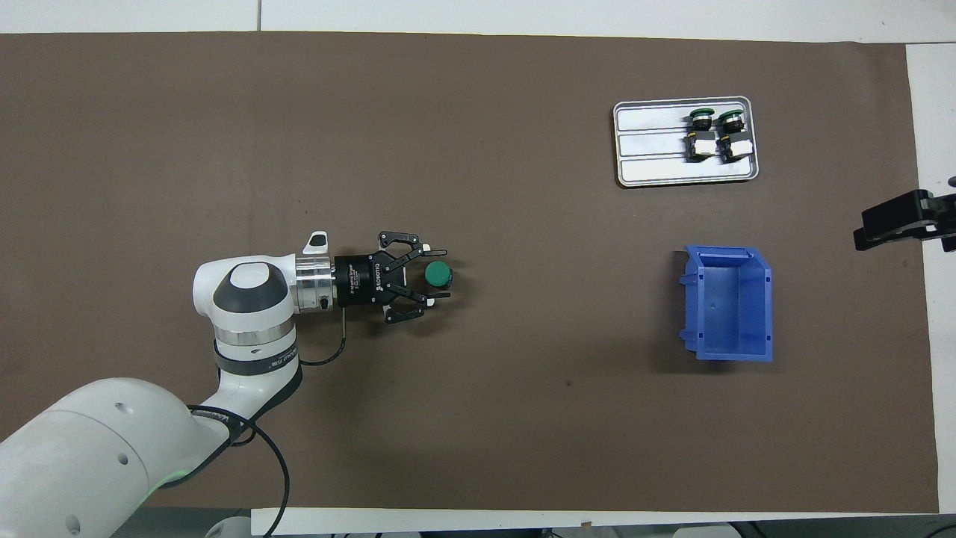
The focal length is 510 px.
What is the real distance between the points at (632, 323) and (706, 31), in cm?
52.6
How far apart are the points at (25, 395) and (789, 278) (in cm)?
127.2
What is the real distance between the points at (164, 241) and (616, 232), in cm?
75.3
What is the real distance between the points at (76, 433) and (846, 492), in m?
1.017
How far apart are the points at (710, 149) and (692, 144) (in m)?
0.029
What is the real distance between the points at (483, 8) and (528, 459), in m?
0.768
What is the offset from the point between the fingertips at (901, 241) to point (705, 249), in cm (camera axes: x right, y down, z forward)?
-6.2, -0.4, 30.4
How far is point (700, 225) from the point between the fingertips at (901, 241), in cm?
34.7
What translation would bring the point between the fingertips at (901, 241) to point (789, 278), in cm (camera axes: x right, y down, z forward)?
8.9, 4.3, 33.3
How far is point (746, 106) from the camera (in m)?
0.874
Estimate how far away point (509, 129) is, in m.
0.875
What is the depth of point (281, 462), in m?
0.813
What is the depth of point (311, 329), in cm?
84.5
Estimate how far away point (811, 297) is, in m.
0.847
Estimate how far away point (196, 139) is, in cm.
87.1
